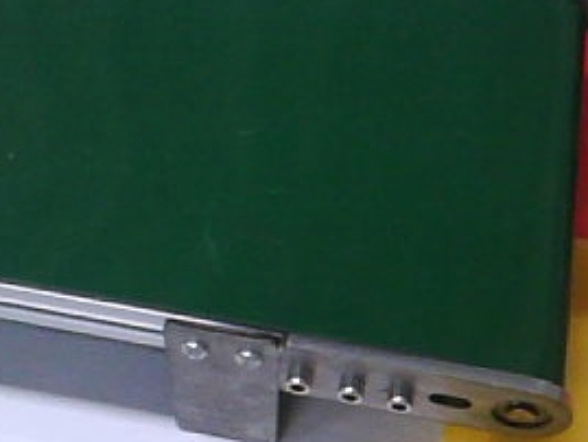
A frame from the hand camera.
Q1. Tell me the distance from the viewpoint to the end bracket near (241,384).
A1. It's 0.316 meters away.

Q2. Of point (527,230) and point (510,14), which has the smaller depth?
A2. Should be point (527,230).

Q3. closest to cam between point (492,384) and point (418,66)?
A3. Point (492,384) is nearer.

Q4. What distance is point (304,121) from the camera at?
A4. The depth is 0.337 meters.

